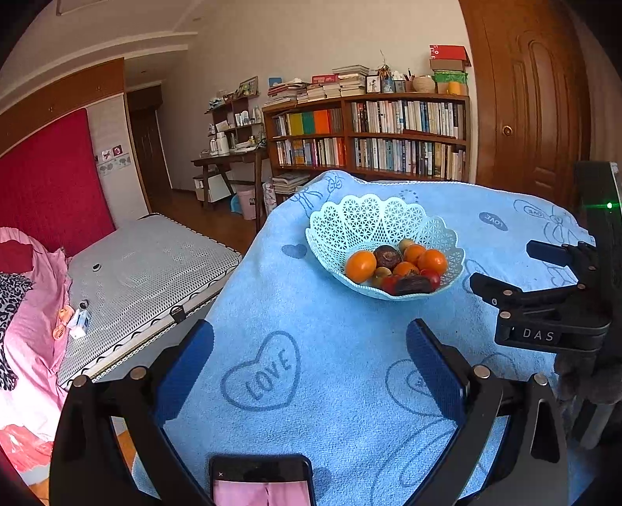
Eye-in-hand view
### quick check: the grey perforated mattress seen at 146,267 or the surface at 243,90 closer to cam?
grey perforated mattress seen at 146,267

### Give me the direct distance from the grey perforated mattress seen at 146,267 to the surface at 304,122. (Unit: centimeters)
157.0

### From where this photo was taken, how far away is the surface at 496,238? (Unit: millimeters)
362

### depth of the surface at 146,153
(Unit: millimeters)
4112

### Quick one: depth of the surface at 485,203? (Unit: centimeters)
47.6

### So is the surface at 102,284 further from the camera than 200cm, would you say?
no

